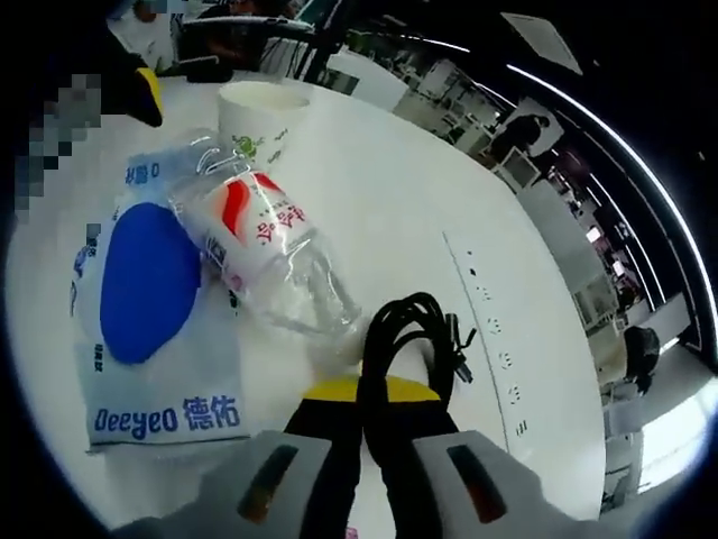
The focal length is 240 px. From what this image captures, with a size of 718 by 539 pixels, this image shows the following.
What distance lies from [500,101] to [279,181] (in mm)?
5647

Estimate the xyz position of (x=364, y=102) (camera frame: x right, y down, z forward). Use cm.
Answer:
(-1.5, -43.8, 49.4)

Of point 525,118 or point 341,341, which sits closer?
point 341,341

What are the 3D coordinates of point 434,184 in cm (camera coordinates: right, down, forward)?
(10.9, -14.8, 36.8)

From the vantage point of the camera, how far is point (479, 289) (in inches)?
10.37

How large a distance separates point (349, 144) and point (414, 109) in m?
4.955

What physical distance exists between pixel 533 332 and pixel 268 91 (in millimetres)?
435

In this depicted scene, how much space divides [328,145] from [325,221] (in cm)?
14.8

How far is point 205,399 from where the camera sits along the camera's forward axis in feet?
0.264

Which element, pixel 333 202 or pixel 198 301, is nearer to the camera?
pixel 198 301

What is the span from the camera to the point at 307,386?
12.3cm

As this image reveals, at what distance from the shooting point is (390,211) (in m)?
0.257

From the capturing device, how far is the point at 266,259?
95mm

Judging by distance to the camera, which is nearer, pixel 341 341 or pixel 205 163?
pixel 205 163

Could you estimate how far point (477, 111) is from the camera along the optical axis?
12.682 feet

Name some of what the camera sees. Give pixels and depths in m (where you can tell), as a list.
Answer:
- cable (410, 326)
- bottle (264, 253): 0.096 m

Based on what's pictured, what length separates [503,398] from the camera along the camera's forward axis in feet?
0.622

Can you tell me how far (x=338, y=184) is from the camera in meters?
0.238
